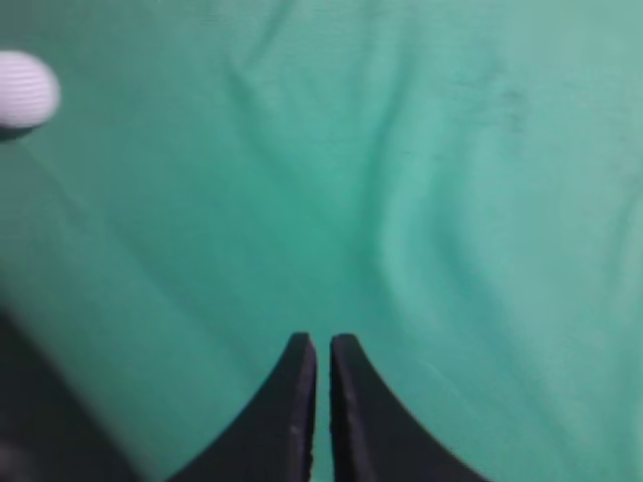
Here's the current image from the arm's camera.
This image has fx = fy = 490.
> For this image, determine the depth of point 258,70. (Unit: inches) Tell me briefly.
That's 11.9 inches.
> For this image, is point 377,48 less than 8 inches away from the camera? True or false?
false
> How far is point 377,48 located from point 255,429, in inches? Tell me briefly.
roughly 10.8 inches
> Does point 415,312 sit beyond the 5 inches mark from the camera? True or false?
true
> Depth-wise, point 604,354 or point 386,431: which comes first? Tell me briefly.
Point 386,431 is in front.
